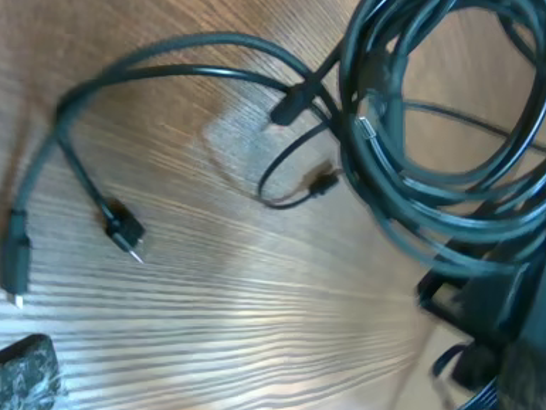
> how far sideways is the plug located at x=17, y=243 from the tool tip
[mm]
Left: 104 millimeters
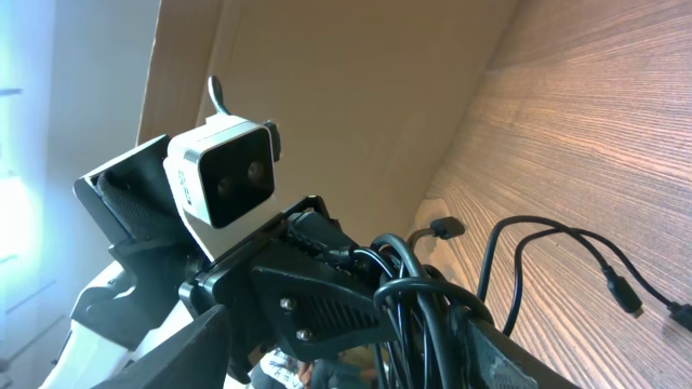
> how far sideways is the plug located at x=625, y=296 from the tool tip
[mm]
Right: 202 millimeters
